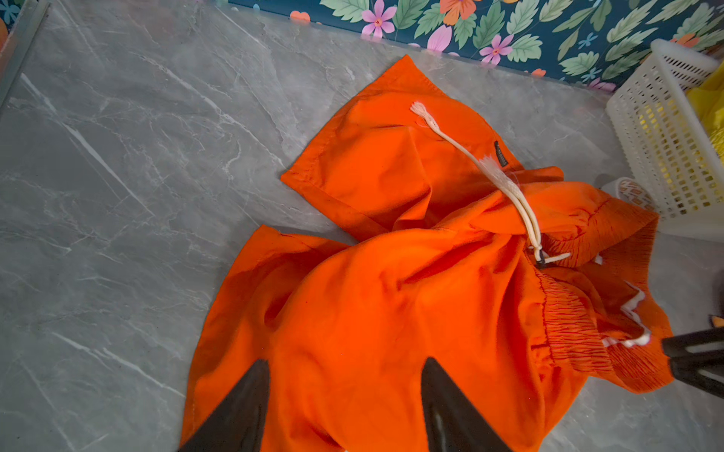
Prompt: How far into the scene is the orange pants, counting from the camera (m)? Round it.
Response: 0.26 m.

